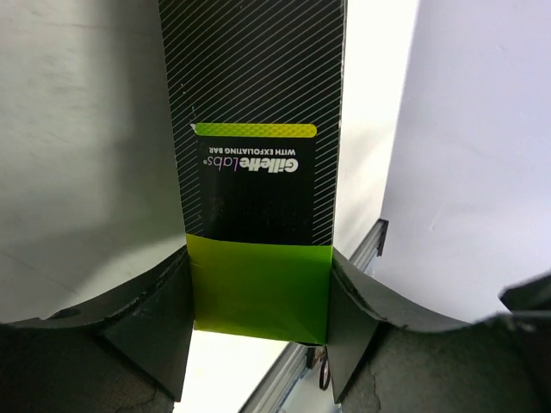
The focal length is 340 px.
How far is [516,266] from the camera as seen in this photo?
0.69 m

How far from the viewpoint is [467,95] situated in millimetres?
623

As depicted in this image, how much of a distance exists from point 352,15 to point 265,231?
0.30 metres

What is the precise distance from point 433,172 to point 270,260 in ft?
2.24

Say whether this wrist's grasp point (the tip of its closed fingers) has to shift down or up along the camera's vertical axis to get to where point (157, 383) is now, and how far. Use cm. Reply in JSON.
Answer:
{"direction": "down", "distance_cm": 2.9}

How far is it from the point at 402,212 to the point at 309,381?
1.403 feet

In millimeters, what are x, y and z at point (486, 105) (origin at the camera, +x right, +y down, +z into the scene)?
(390, -192, 613)

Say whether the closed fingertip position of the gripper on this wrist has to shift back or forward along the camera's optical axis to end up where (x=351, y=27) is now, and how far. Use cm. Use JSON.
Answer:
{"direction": "forward", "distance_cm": 18.1}

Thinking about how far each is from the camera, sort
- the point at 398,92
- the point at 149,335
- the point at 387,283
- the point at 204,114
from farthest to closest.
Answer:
the point at 387,283
the point at 398,92
the point at 204,114
the point at 149,335

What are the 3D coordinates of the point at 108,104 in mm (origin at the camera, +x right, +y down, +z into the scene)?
(-64, -41, 131)

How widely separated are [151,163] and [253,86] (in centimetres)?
7.9

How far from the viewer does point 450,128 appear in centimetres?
65.7

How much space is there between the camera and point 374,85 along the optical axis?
17.59 inches

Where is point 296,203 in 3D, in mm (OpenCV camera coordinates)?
(7, -2, 108)

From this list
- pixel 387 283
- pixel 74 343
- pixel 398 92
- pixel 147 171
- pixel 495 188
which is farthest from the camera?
pixel 387 283

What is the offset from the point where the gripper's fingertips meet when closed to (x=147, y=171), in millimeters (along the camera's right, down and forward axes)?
(-53, -35, 7)

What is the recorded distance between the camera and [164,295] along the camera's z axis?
9.5 centimetres

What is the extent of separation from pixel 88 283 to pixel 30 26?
0.10 m

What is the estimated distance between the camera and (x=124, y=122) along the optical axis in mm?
139

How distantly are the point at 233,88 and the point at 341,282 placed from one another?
2.61 inches

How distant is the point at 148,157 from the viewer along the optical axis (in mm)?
154

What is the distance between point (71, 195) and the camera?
0.417ft

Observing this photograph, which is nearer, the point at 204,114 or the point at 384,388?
the point at 384,388

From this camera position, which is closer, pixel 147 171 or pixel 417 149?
pixel 147 171

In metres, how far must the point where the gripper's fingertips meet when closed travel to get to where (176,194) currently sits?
0.06

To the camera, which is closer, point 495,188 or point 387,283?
point 495,188

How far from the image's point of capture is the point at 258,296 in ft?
0.40
